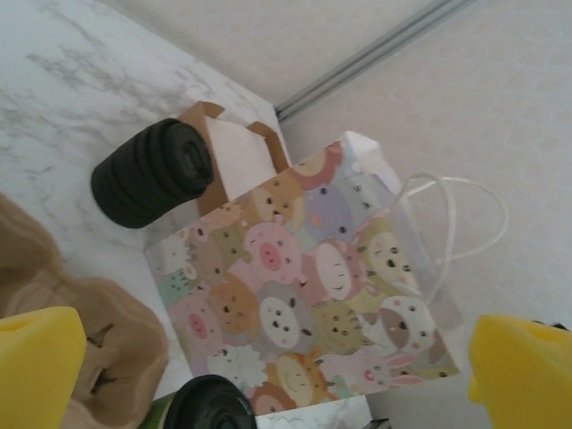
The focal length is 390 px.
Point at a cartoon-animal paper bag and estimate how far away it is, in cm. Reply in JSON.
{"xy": [306, 301], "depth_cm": 34.5}
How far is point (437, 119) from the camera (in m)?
0.779
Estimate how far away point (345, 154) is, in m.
0.315
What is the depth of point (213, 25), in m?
0.694
